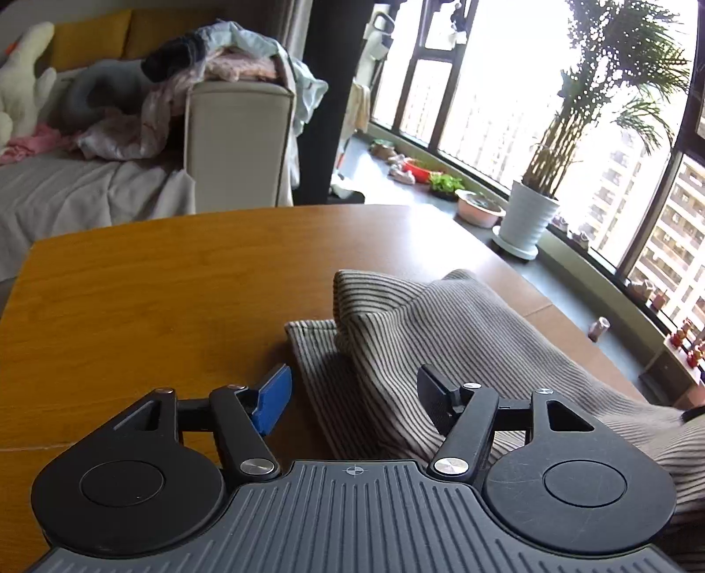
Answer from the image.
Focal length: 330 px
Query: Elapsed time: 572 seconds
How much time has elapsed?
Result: 572 seconds have elapsed.
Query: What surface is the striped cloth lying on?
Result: A brown wooden tabletop
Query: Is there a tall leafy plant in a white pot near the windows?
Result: Yes, a tall leafy plant stands in a white pot by the windows.
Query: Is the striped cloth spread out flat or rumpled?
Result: The striped cloth is rumpled and folded over itself.
Query: Determine whether the spot at pixel (154, 300) is located at a distance greater than 10 centimeters from the camera.
Result: yes
